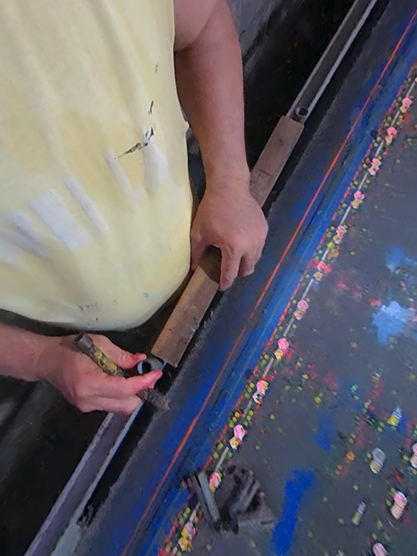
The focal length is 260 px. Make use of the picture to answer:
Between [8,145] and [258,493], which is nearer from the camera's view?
[8,145]

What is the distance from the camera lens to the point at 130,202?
0.25 m

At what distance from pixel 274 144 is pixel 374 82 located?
0.31m

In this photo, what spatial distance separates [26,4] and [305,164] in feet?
1.55

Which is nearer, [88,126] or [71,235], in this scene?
[88,126]

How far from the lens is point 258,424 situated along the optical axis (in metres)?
0.41

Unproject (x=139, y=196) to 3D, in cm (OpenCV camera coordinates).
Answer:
(-6.6, -7.8, 25.6)

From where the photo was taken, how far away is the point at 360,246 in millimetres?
464

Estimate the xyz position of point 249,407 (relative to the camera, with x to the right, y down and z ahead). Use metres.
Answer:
(0.065, 0.206, 0.421)

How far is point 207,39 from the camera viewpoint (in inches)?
12.19

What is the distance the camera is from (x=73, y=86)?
0.17m

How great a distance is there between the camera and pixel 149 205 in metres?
0.27

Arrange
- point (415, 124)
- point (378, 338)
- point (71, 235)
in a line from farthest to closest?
point (415, 124) > point (378, 338) > point (71, 235)

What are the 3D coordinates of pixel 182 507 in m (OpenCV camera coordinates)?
(-0.039, 0.343, 0.396)

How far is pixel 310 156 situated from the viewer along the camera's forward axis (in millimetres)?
510

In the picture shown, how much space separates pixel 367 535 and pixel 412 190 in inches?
21.87

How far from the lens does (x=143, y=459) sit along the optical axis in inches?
16.32

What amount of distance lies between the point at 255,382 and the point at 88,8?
45.0 cm

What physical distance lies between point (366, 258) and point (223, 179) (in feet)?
0.97

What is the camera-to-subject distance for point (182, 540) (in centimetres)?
39.0

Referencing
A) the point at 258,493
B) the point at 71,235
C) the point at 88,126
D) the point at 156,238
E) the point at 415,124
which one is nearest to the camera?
the point at 88,126

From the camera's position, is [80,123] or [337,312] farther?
[337,312]

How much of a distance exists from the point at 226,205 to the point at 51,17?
0.755 ft
